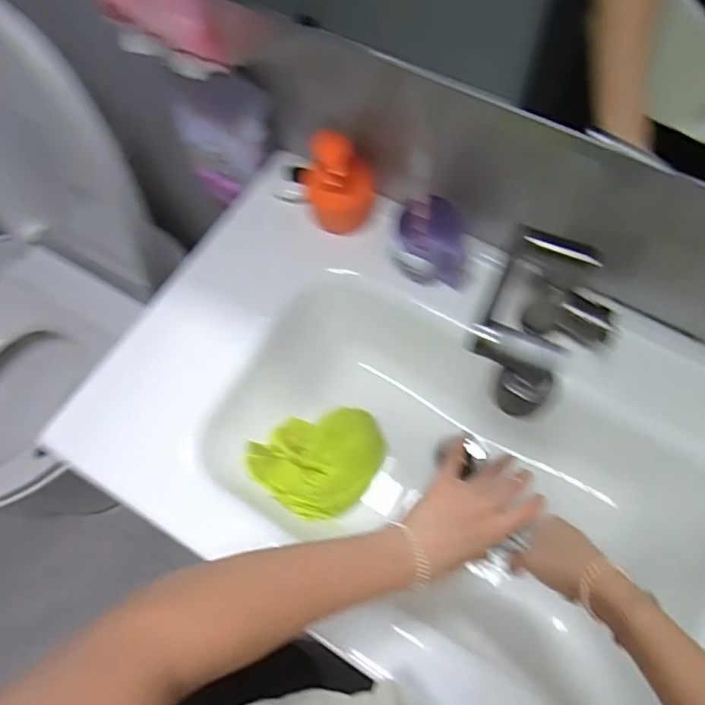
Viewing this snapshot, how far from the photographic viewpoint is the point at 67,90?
2.535 feet

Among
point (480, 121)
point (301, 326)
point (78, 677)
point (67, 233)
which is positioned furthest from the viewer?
point (67, 233)

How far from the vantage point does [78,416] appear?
0.636 m

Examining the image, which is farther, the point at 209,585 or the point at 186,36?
the point at 186,36

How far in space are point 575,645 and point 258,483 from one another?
0.389 meters

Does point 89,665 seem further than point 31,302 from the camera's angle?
No

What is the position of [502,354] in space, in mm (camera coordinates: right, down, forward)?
(107, 1, 402)

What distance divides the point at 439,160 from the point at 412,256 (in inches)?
4.66

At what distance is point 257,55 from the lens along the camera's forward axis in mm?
610

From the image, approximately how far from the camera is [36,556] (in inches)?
64.42

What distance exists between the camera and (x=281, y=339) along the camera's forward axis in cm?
69.3

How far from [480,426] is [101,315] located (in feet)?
2.857

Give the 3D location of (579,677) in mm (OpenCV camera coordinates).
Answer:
(225, 322, 557)

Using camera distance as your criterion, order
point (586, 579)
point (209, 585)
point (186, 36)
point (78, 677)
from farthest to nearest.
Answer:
point (186, 36) > point (586, 579) > point (209, 585) > point (78, 677)

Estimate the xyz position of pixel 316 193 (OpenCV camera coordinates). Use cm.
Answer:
(-4.4, -19.3, 68.1)

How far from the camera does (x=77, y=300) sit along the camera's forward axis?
3.928 feet

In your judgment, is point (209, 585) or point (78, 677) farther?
point (209, 585)

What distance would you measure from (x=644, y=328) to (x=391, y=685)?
0.468 meters

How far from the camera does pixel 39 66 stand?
2.458 feet

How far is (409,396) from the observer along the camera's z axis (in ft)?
2.527

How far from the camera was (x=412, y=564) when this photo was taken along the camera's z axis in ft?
1.507

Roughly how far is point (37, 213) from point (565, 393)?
3.492 ft

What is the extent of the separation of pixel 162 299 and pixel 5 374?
691mm
